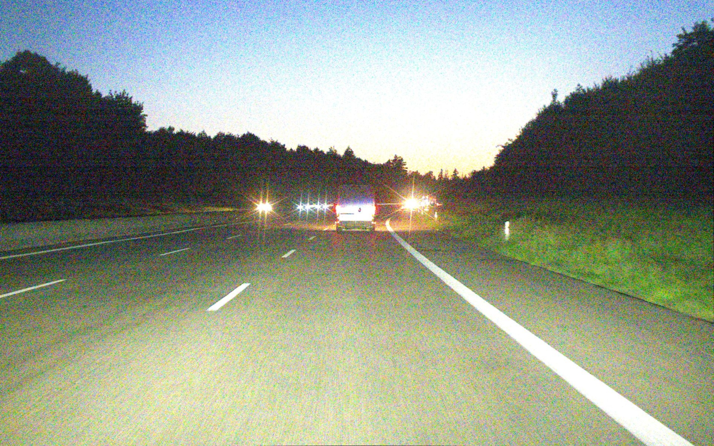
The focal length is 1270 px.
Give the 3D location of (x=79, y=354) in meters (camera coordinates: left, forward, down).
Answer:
(2.68, 12.39, 1.31)

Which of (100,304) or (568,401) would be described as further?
(100,304)

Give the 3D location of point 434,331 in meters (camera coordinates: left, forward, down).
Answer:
(-0.94, 15.14, 1.33)

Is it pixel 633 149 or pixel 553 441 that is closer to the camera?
pixel 553 441

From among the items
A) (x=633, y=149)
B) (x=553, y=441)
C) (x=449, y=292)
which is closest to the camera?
(x=553, y=441)

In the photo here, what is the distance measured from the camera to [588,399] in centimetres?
1003

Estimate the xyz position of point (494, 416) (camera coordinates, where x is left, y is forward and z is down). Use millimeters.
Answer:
(-1004, 9148, 1412)

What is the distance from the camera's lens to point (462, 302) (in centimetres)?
1945

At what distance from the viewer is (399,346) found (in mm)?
13488

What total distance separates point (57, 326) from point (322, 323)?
3205mm

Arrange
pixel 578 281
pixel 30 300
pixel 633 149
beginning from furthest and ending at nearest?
pixel 633 149, pixel 578 281, pixel 30 300

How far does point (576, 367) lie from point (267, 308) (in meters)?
6.81

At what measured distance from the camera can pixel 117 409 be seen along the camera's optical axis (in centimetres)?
920

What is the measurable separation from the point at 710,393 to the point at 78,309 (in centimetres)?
962

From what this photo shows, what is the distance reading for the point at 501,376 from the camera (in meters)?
11.4

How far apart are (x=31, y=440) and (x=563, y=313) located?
1118cm

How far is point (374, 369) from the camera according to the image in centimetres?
1162

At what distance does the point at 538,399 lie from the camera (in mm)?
9971

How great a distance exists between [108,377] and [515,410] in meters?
3.54

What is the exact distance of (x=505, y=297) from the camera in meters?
20.4

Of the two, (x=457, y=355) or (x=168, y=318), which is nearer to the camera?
(x=457, y=355)

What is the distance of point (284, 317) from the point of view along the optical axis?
16599 mm

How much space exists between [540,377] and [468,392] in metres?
1.20
